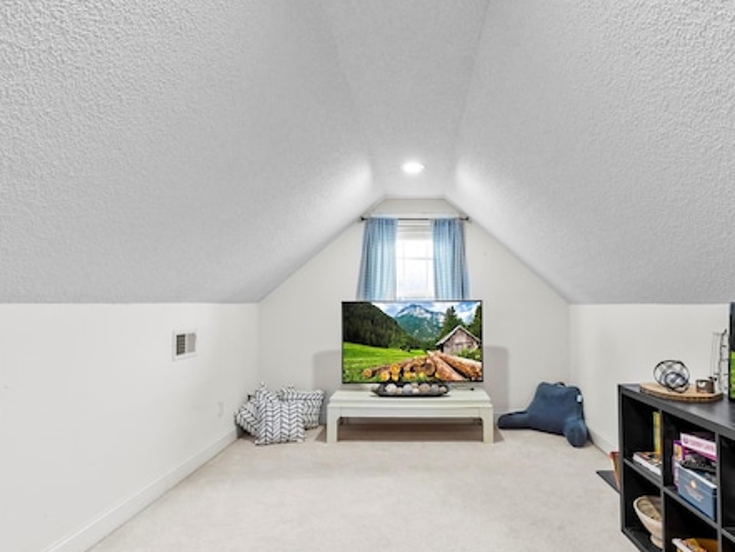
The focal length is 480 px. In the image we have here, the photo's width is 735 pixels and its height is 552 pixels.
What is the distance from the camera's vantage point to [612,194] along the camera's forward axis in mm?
1910

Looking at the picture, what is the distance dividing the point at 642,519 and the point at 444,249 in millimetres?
2996

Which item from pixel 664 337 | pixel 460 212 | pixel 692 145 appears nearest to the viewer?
pixel 692 145

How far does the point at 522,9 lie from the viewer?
5.00 feet

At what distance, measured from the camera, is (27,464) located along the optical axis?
1.99 metres

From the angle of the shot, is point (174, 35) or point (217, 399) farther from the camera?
point (217, 399)

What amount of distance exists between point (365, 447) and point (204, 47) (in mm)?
3099

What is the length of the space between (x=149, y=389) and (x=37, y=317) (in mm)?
947

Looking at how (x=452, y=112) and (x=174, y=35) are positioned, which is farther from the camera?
(x=452, y=112)

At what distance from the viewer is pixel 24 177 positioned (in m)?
1.40

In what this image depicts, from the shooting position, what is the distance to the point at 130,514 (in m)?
2.58

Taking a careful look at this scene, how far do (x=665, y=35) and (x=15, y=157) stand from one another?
1.66m

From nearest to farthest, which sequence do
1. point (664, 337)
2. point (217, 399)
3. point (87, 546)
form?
point (87, 546) < point (664, 337) < point (217, 399)

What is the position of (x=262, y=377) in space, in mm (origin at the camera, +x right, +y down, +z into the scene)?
(-1003, 996, 4738)

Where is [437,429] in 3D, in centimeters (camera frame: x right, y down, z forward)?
(65, 139, 428)

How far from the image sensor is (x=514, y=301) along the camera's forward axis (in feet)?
15.1

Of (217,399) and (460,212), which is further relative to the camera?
(460,212)

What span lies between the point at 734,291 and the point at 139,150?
242 centimetres

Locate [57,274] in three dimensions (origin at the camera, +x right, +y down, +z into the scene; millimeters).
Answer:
(-1187, -3, 1951)

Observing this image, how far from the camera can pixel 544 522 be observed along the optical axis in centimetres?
234

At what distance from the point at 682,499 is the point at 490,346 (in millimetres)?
2818

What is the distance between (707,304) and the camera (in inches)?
91.9

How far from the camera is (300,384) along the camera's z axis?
15.4 feet
